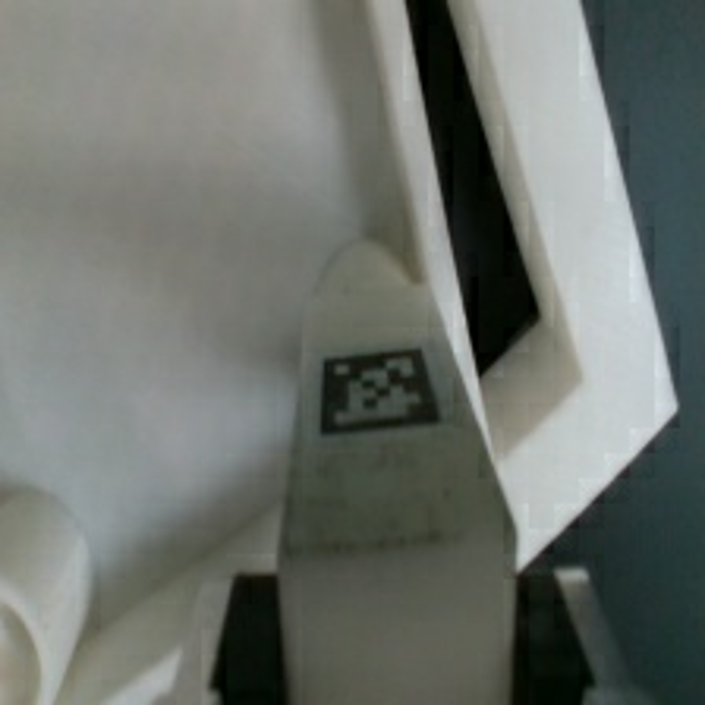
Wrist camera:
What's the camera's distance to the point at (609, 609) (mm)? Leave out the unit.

175

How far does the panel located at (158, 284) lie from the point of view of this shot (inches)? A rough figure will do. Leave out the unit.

5

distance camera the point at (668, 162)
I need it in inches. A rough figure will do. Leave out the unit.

6

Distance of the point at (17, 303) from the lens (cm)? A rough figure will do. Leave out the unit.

14

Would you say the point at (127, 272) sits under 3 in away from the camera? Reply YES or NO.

NO

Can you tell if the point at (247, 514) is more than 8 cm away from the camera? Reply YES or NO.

YES

